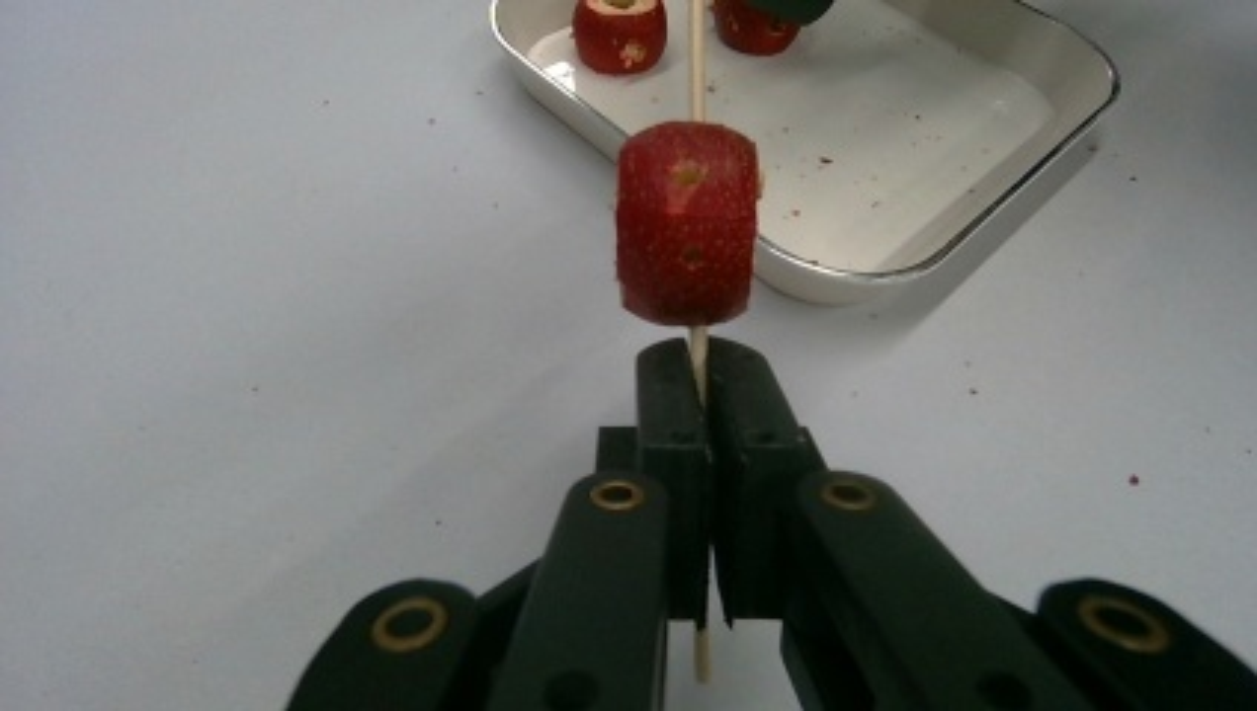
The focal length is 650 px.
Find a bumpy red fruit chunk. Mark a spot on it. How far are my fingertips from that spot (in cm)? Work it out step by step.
Where the fingertips would meet: pixel (683, 398), depth ~ 11.4 cm
Bumpy red fruit chunk: pixel (686, 194), depth ~ 7.5 cm
Forward = object depth - fingertip depth = 7.5 - 11.4 = -3.9 cm
Right of the fingertips ~ -0.3 cm
Down from the fingertips ~ -2.6 cm
Total distance = sqrt(forward**2 + right**2 + down**2) = sqrt((-3.9)**2 + (-0.3)**2 + (-2.6)**2) = 4.7 cm
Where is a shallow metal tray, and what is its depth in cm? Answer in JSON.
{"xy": [926, 99], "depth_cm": 20.4}
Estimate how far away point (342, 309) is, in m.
0.15
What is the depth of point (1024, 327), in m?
0.16
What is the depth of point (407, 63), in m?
0.20
